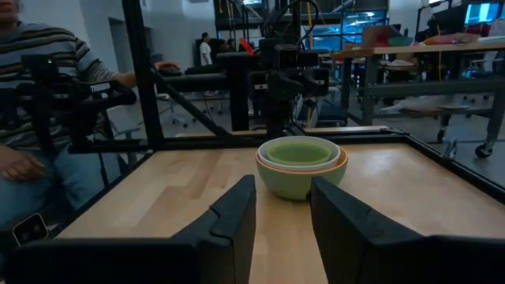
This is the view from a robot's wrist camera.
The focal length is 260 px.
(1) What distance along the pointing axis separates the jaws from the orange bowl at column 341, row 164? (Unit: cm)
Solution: 30.9 centimeters
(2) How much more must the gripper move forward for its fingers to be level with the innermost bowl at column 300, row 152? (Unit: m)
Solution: 0.411 meters
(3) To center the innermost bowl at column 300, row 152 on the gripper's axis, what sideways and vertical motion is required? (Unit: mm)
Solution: 89 millimeters to the right; 156 millimeters down
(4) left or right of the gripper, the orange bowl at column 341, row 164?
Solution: right
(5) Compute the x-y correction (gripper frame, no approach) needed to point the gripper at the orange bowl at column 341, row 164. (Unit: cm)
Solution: 14.2 centimeters to the right; 13.6 centimeters down
